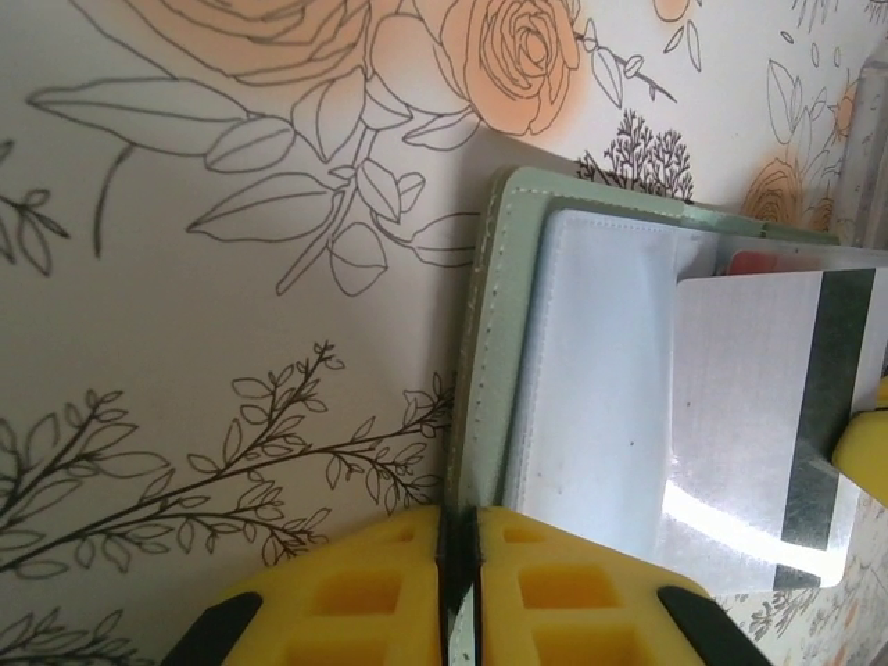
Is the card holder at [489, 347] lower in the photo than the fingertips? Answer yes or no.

No.

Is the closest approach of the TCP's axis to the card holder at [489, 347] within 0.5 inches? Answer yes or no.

No.

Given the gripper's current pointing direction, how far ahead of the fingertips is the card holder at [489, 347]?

Approx. 8 millimeters.

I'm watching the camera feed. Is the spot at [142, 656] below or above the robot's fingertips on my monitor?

Below.

